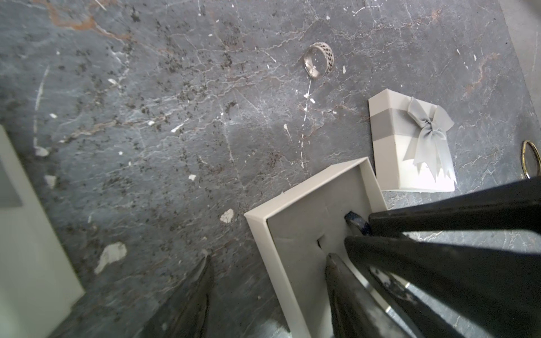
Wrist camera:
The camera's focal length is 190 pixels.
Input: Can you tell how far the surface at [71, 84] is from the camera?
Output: 3.4 inches
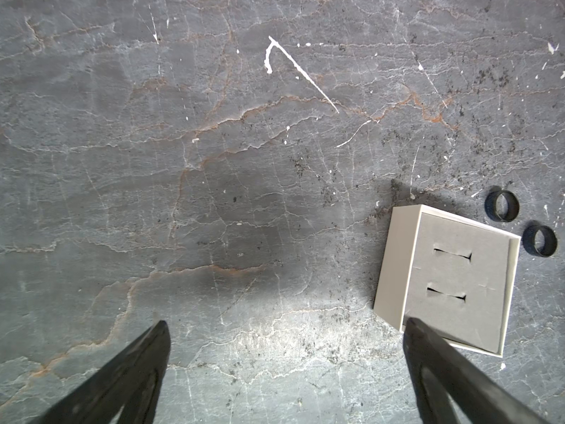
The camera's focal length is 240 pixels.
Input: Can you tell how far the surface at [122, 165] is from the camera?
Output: 6.0 inches
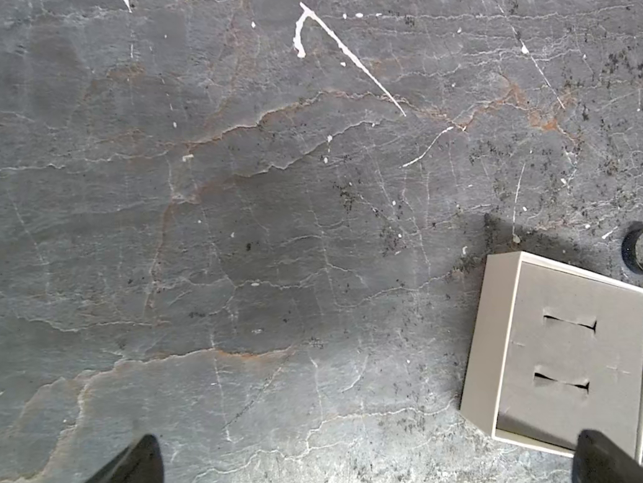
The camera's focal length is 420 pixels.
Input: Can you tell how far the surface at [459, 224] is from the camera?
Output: 7.8 inches
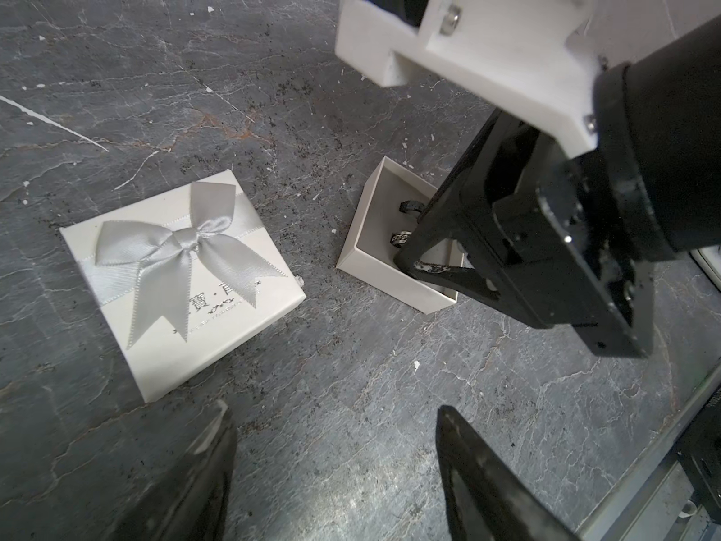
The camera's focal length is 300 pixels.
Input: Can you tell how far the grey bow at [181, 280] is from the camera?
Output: 4.8 inches
